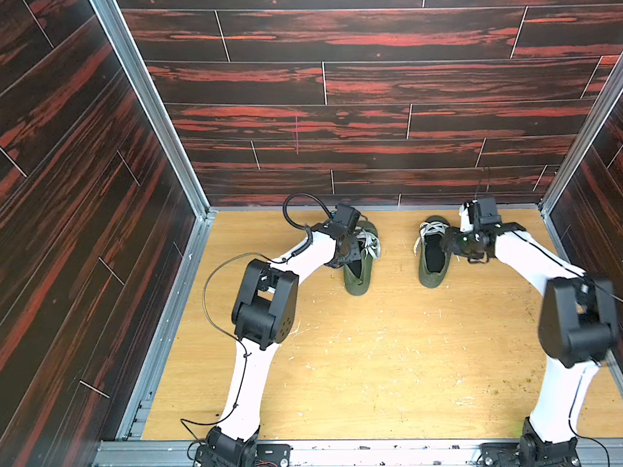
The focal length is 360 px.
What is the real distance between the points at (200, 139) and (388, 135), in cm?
54.4
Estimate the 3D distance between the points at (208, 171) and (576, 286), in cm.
103.5
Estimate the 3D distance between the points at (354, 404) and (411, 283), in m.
0.364
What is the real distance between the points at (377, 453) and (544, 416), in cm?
35.8
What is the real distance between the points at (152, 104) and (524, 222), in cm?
115.1
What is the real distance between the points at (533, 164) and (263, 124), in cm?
82.9
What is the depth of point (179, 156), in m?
1.063
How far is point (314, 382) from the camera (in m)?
0.864
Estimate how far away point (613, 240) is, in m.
0.937
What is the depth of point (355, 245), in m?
0.969
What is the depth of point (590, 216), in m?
1.023
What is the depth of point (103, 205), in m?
0.785
